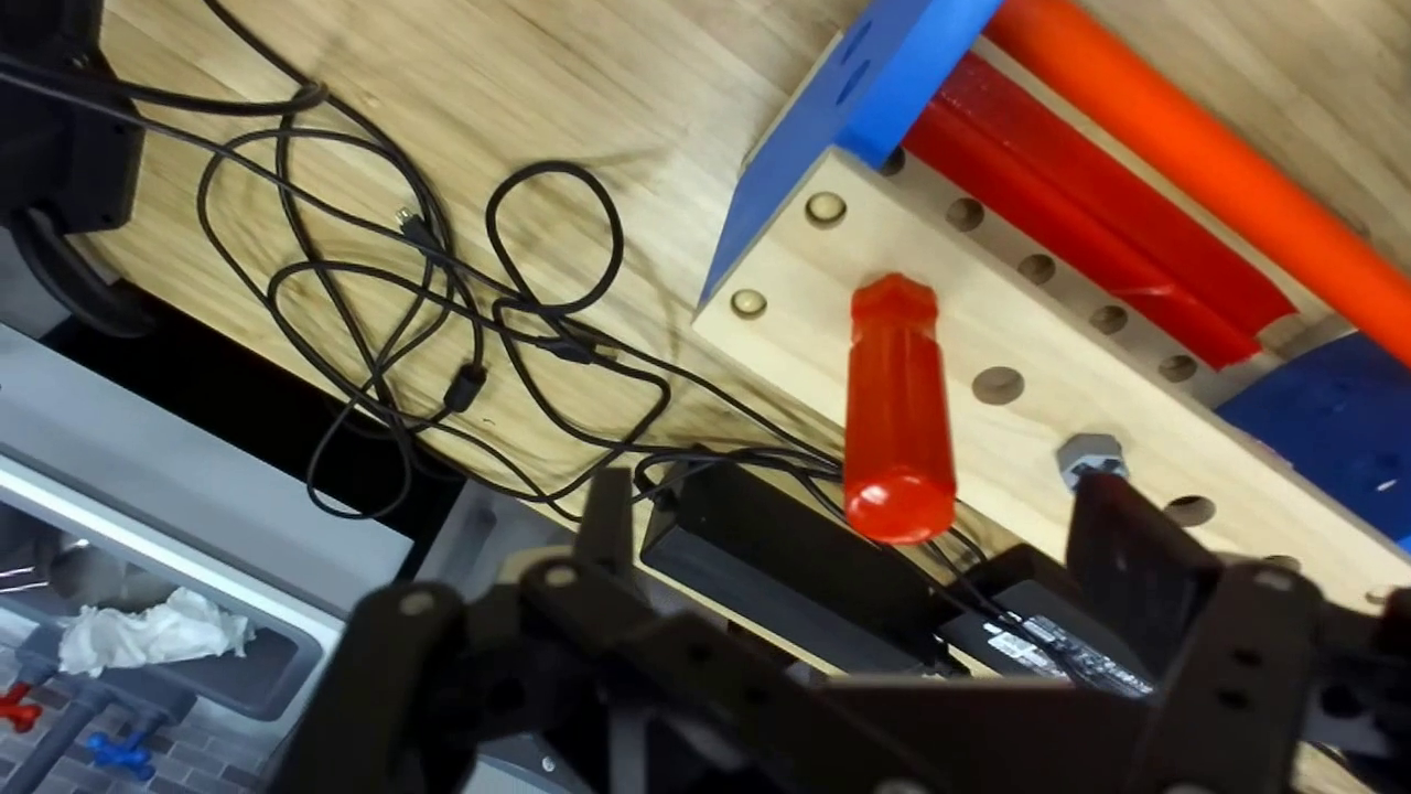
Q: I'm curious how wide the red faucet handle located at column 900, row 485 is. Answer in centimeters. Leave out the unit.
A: 2
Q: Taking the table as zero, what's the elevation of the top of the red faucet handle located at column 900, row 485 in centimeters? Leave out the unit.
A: 20
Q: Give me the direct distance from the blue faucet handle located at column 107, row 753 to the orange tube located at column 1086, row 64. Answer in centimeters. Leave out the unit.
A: 82
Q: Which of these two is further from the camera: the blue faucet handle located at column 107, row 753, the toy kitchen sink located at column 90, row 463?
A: blue faucet handle
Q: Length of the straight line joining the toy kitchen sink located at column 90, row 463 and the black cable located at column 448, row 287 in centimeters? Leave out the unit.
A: 31
